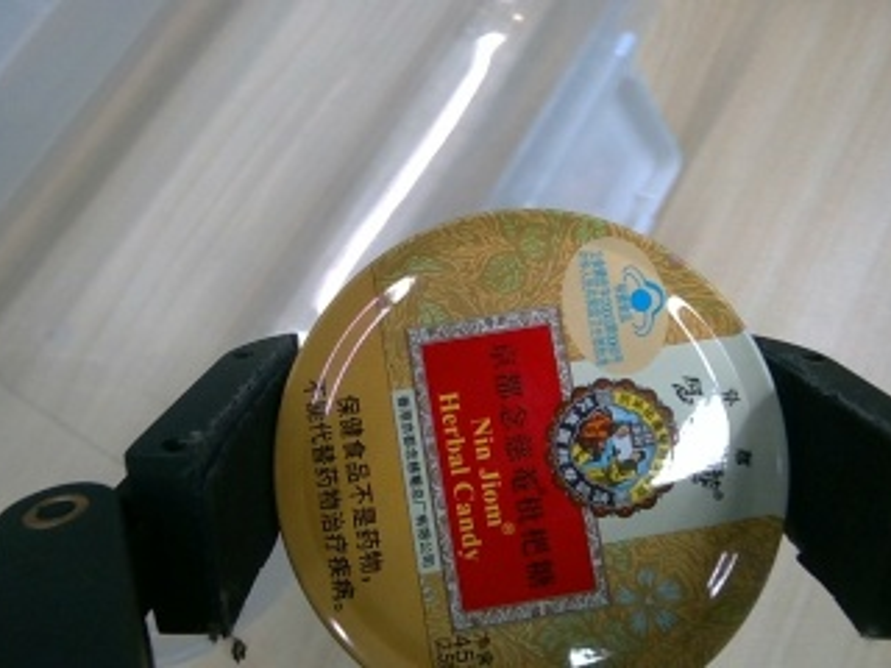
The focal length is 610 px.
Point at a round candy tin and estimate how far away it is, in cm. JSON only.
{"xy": [533, 485], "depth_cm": 7.6}
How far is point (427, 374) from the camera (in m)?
0.08
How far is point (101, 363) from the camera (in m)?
0.24
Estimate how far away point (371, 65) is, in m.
0.27
